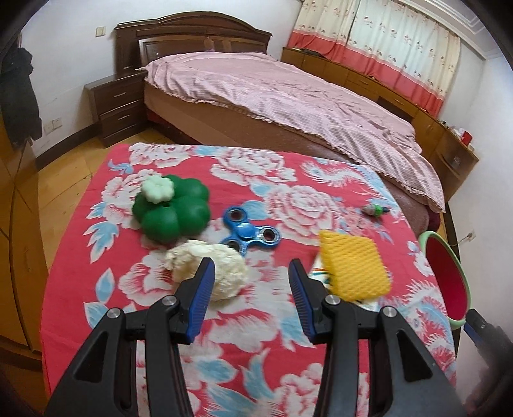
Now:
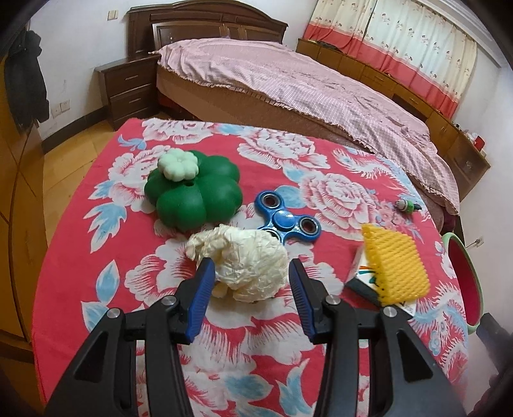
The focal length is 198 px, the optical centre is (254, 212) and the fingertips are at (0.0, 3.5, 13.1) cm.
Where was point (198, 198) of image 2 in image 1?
[174, 216]
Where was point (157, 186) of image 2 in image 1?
[142, 208]
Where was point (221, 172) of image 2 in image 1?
[192, 193]
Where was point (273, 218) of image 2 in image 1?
[236, 230]
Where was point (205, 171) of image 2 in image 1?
[179, 193]
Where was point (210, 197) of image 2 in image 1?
[184, 215]
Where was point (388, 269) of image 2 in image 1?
[339, 270]
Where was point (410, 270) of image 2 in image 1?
[366, 270]
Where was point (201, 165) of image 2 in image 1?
[176, 188]
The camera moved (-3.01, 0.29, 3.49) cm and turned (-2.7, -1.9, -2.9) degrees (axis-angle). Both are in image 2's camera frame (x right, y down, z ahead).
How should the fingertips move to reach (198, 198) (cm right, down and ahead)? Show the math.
In image 1: (174, 216)
Lens distortion: too large to triangulate
Depth ~ 15.9 cm
Right of the camera = (x - centre x) * depth / focal length = (198 - 254) * 15.9 / 198 = -4.5 cm
Down from the camera = (y - centre y) * depth / focal length = (198 - 212) * 15.9 / 198 = -1.1 cm
From the fingertips = (right, down, depth) - fingertips = (-4.5, -1.1, 15.9) - (0.0, 3.5, 13.1) = (-4.5, -4.6, 2.8) cm
Between the fingers? no
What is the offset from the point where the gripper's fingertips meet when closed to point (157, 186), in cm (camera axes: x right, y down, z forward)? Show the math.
In image 1: (142, 208)
Lens distortion: too large to triangulate
Depth ~ 15.9 cm
Right of the camera ~ -8.5 cm
Down from the camera ~ -2.2 cm
From the fingertips = (right, down, depth) - fingertips = (-8.5, -2.2, 15.9) - (0.0, 3.5, 13.1) = (-8.5, -5.7, 2.8) cm
Between the fingers? no
